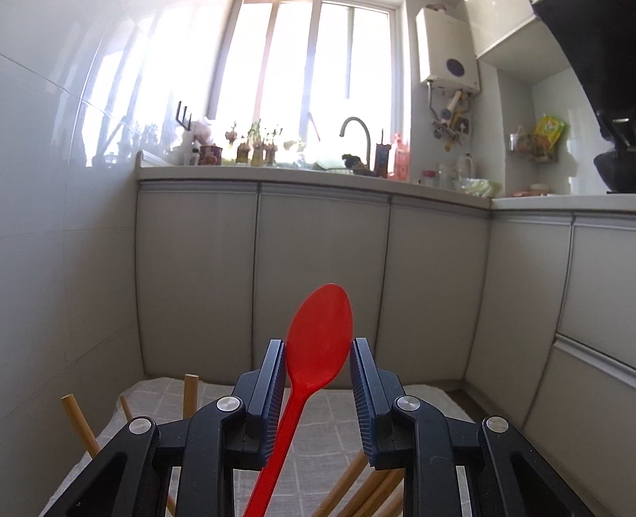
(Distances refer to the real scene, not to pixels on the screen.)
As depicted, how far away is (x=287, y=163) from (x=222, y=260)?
2.371 ft

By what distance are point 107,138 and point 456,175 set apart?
1386mm

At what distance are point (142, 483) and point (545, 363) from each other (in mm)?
898

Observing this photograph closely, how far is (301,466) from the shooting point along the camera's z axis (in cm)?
31.6

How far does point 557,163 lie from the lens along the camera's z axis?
3.354 feet

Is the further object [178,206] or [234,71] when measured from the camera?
[234,71]

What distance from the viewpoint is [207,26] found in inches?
38.55

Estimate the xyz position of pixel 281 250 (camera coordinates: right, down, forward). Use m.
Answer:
(-0.109, -0.049, 0.835)

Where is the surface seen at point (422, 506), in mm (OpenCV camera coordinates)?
(17, 40, 36)

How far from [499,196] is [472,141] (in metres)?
0.45

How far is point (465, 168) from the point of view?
127.6 centimetres

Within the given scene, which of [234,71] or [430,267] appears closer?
[430,267]

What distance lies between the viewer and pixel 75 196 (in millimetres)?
462

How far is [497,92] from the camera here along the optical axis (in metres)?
1.10

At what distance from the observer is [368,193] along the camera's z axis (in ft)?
2.77

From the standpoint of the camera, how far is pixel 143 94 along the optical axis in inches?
25.92

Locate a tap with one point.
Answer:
(368, 144)
